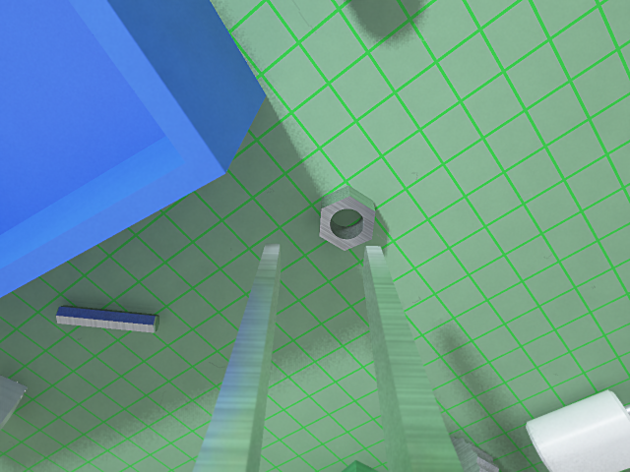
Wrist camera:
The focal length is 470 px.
Roughly how much farther back than the spot at pixel (377, 60) is the nut at (346, 232)?
[1] 0.011 m [2] 0.025 m [3] 0.053 m
=> [2] 0.025 m
From where this photo was taken, how far away is the spot at pixel (495, 444)?
[1] 0.238 m [2] 0.124 m
=> [1] 0.238 m
Depth to the charger at (584, 436), please.
[1] 0.373 m [2] 0.205 m
=> [2] 0.205 m
distance camera the spot at pixel (442, 56)
[1] 0.274 m [2] 0.044 m [3] 0.081 m [4] 0.149 m
=> [4] 0.149 m
Need to know if the spot at pixel (204, 74) is further from the camera than the spot at pixel (24, 403).
[1] Yes [2] No
=> [2] No
Find the distance between the spot at pixel (54, 422) and the camera.
[1] 0.236 m [2] 0.494 m
=> [1] 0.236 m
